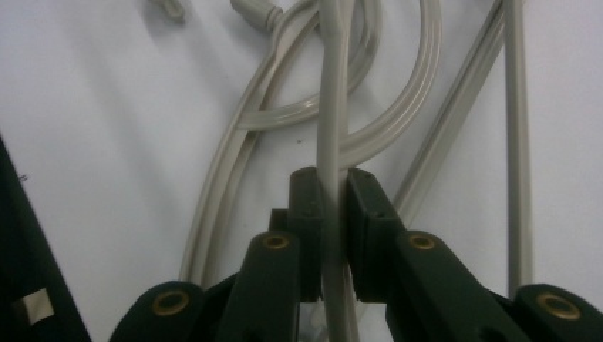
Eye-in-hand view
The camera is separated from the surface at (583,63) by 20.4 centimeters.
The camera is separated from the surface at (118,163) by 16.3 centimeters.
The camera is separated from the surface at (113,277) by 15.1 centimeters.
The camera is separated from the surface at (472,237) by 17.3 centimeters.
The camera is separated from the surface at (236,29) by 18.5 centimeters.
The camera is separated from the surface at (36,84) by 16.6 centimeters.
